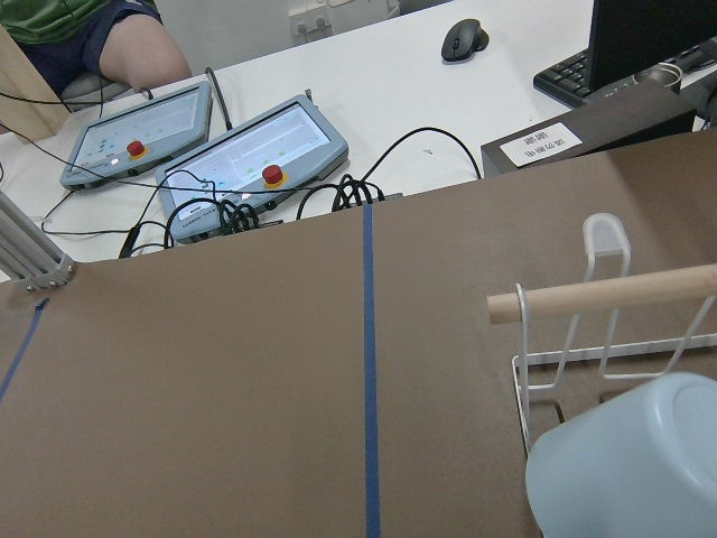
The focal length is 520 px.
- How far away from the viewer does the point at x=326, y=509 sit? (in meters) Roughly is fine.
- 0.37 meters.
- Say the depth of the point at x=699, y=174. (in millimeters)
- 472 millimeters.
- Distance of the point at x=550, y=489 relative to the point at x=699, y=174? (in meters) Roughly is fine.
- 0.37 meters.
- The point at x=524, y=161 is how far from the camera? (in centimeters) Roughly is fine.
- 60 centimeters.
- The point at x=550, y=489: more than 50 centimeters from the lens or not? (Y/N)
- N.
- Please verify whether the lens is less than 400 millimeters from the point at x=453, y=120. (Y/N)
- N.
